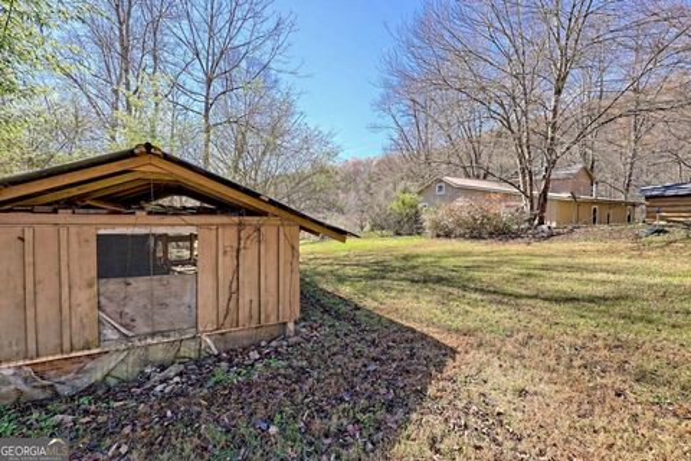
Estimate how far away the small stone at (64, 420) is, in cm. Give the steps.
Endpoints: (51, 418), (72, 422)
Physical size: about 20.4 cm
Apparent size = sqrt((72 - 51)^2 + (422 - 418)^2) = 21 px
Focal length: about 340 px
Distance = focal length * physical size / apparent size = 340 * 20.4 / 21 = 330.3 cm
